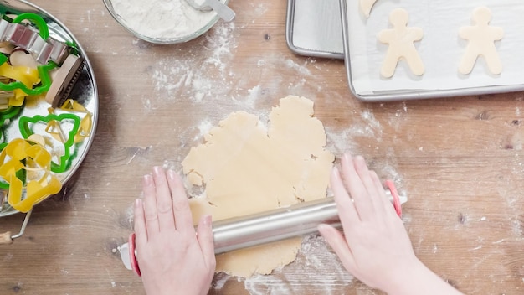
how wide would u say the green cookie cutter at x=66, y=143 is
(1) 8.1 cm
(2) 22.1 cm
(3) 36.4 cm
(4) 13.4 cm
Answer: (1) 8.1 cm
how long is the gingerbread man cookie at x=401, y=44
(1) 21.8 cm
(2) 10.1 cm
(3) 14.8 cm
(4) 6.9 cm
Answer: (2) 10.1 cm
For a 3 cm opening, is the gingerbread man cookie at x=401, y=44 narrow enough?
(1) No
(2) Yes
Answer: (1) No
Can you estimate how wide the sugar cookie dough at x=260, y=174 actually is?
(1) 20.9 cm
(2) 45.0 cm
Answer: (1) 20.9 cm
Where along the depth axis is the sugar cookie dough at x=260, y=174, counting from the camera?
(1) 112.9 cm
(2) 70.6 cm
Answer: (1) 112.9 cm
